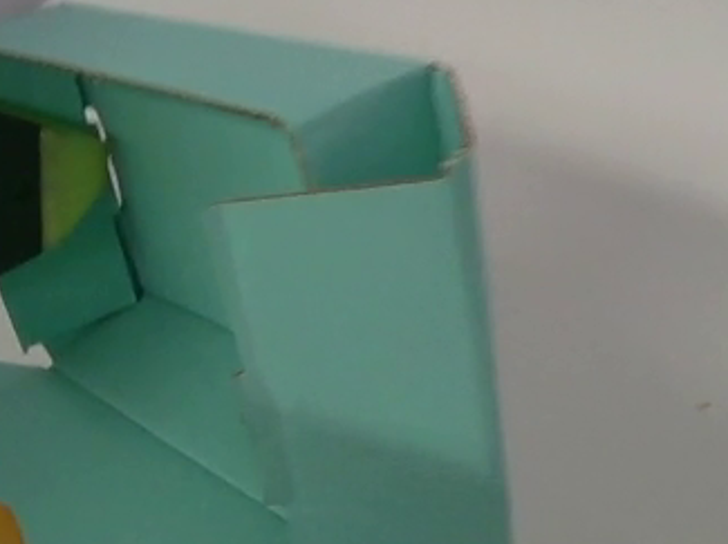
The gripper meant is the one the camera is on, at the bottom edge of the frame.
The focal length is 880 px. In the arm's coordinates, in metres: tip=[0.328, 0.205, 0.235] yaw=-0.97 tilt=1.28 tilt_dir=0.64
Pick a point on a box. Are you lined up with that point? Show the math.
Box: at (346, 323)
Spot straight below the gripper: below the image
Error right in the image ≈ -0.018 m
Error up in the image ≈ 0.045 m
Image right, in the arm's axes = (cos(yaw), sin(yaw)) = (cos(-0.97), sin(-0.97)) = (0.565, -0.825)
Image up, in the arm's axes = (-sin(yaw), cos(yaw)) = (0.825, 0.565)
Move = error right × image right + error up × image up = -0.018 × (0.565, -0.825) + 0.045 × (0.825, 0.565) = (0.027, 0.040) m
New position = tip + move = (0.328, 0.205) + (0.027, 0.040) = (0.355, 0.245) m
Distance to move = √(0.027² + 0.040²) = 0.048 m
Lined up (within 0.02 m)? 0.048 ≥ 0.02, so no
